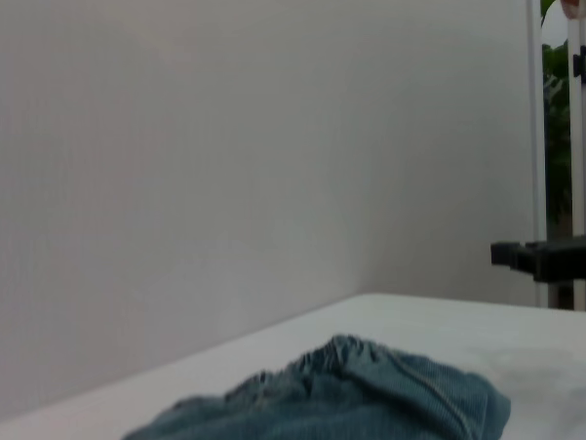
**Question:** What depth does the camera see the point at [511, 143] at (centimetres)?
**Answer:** 125.1 cm

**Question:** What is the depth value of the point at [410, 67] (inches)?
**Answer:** 36.7 in

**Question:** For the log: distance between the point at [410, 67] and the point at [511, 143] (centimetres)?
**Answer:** 42.6 cm

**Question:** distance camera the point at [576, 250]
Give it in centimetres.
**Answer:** 46.2 cm

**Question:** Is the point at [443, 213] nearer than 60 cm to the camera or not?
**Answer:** No

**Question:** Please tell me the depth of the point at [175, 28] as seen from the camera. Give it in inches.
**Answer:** 23.4 in

